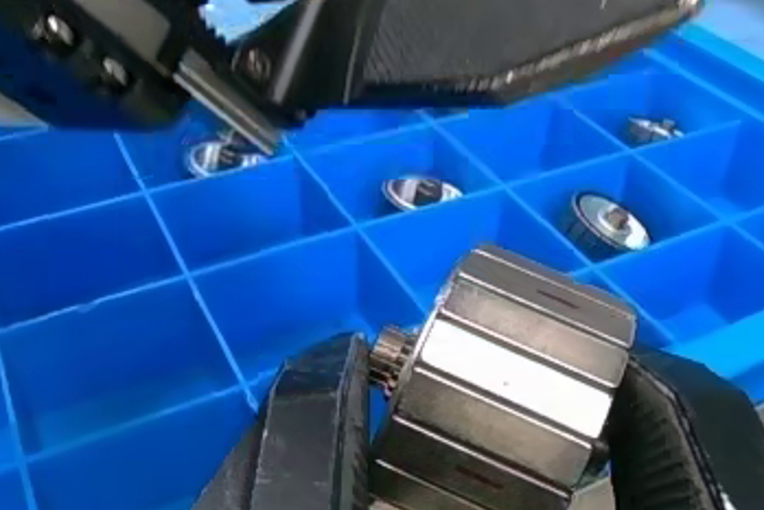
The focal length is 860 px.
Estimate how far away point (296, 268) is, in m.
0.270
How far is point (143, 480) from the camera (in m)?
0.220
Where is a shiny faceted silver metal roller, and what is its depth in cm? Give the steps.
Location: (502, 384)
Endpoints: (373, 348), (600, 457)
Apparent span = sqrt((600 - 373)**2 + (457 - 348)**2) = 252 px
True span ~ 2.9 cm
Distance = focal length * true span / apparent span = 860 * 2.9 / 252 = 9.9 cm
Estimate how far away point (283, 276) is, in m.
0.269
